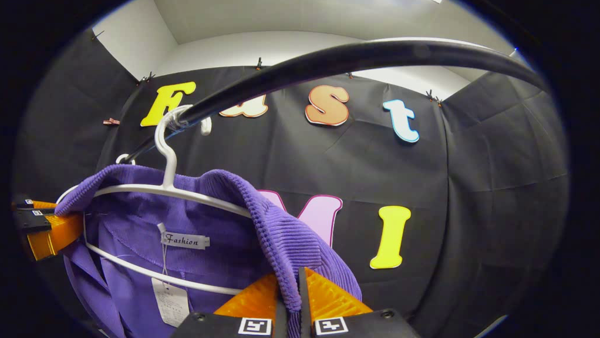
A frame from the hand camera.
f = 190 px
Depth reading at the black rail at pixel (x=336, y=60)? Around 3.1 inches
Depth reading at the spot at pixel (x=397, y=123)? Around 31.6 inches
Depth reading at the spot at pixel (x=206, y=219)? Around 6.2 inches
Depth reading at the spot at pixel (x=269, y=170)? Around 26.7 inches
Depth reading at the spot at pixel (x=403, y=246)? Around 26.6 inches
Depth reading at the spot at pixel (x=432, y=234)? Around 27.7 inches
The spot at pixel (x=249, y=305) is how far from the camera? Around 2.9 inches
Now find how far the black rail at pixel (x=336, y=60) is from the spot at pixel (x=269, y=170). Around 24.3 inches
